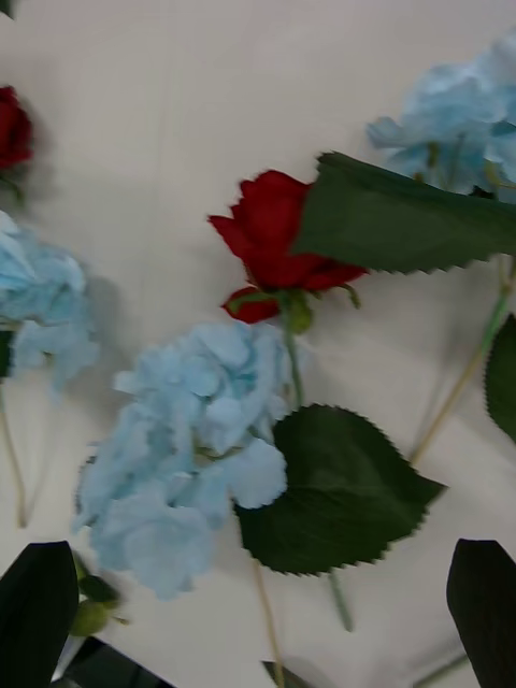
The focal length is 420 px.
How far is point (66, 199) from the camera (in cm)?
34.4
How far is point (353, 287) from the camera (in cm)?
26.3
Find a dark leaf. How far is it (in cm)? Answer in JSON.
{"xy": [375, 505], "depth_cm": 20.2}
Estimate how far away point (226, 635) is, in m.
0.345
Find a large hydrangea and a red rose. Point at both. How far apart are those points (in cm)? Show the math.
Large hydrangea: at (448, 127), depth: about 21.6 cm
Red rose: at (268, 216), depth: about 21.1 cm
Difference in the image plane: about 10.5 cm
Depth difference = 21.6 - 21.1 = 0.5 cm
Total distance = sqrt(difference in the image plane^2 + depth difference^2) = sqrt(10.5^2 + 0.5^2) = 10.5 cm
